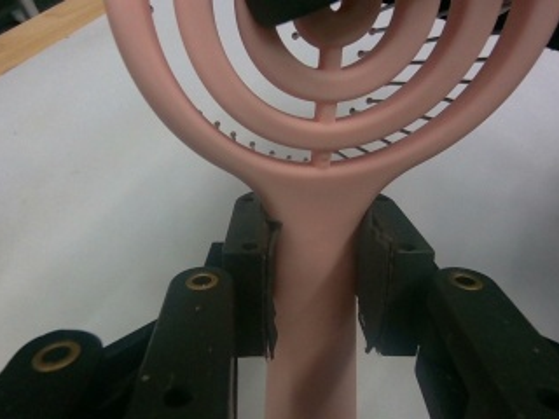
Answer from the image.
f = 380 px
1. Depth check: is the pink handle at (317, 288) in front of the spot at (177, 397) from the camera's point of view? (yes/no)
No.
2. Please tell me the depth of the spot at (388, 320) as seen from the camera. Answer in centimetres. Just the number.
7.7
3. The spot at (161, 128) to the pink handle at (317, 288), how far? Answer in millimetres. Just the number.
222
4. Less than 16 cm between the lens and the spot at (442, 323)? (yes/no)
Yes.
